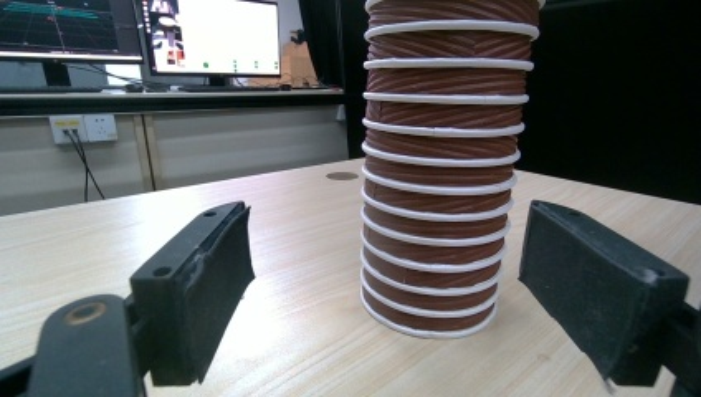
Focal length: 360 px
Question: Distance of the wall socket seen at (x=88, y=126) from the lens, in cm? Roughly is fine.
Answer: 117

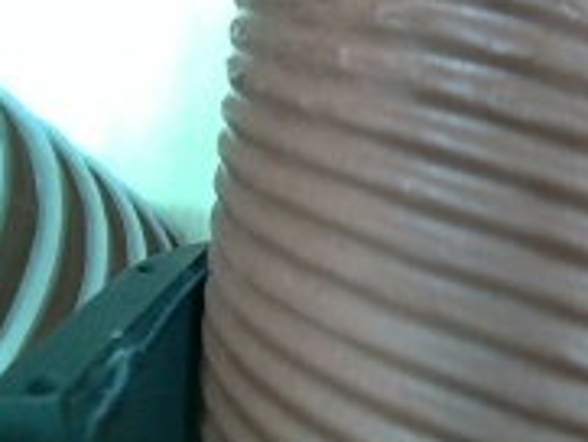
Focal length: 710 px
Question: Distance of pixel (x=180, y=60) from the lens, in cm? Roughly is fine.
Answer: 22

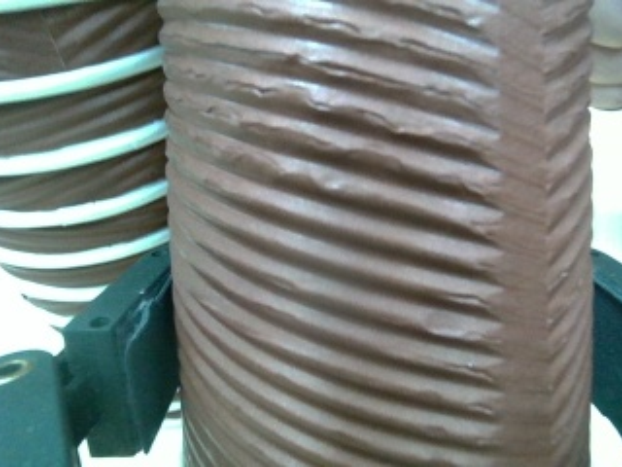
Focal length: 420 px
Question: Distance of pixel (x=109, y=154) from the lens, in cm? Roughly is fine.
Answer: 10

